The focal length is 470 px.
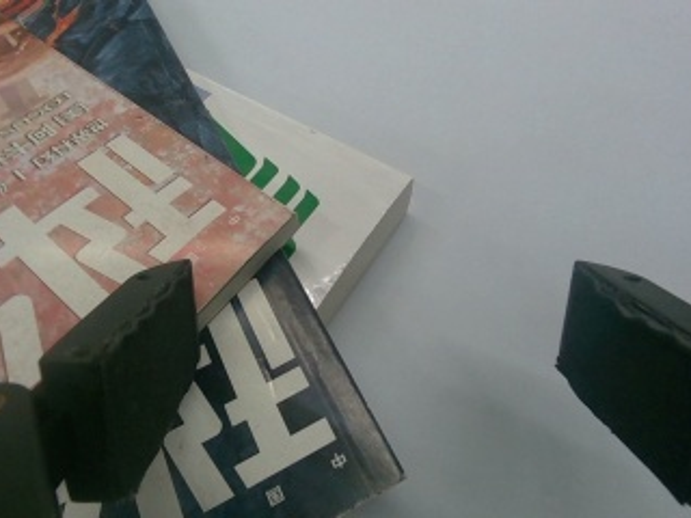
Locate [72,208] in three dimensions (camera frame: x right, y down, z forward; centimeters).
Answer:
(-5.9, -1.1, 10.0)

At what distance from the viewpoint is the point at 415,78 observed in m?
0.177

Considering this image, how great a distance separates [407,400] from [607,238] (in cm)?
7.9

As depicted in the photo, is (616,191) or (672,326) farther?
(616,191)

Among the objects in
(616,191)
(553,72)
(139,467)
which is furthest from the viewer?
(553,72)

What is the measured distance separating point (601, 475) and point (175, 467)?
96 millimetres

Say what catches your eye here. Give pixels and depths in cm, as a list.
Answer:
- dark blue-black magazine (281, 411): 9.4 cm

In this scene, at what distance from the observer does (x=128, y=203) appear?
101 mm

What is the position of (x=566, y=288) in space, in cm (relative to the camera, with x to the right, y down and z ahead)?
(6.3, 0.8, 13.4)

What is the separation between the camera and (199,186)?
102 millimetres

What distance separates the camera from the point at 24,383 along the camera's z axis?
0.269 feet

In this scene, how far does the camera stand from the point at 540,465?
0.369 feet

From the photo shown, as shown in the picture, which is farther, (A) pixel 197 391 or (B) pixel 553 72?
(B) pixel 553 72

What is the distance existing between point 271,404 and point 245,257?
33mm

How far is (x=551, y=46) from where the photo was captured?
0.605ft

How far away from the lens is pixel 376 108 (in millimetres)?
170

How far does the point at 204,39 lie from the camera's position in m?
0.192
